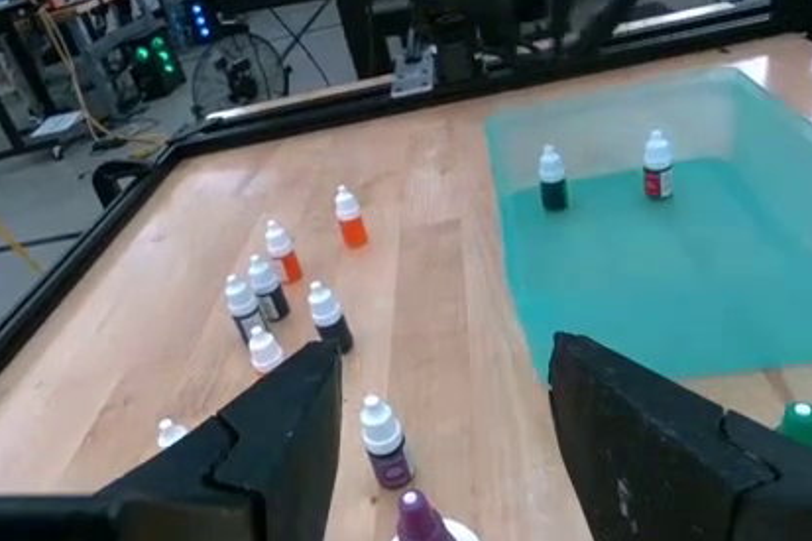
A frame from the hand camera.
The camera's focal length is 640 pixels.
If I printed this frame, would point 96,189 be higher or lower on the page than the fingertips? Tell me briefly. In the frame, point 96,189 appears higher than the fingertips.
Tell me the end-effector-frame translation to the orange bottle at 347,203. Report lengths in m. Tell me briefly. Go 0.038 m left, 0.088 m down and 0.382 m forward.
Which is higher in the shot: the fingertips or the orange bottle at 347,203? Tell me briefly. The orange bottle at 347,203 is higher in the shot.
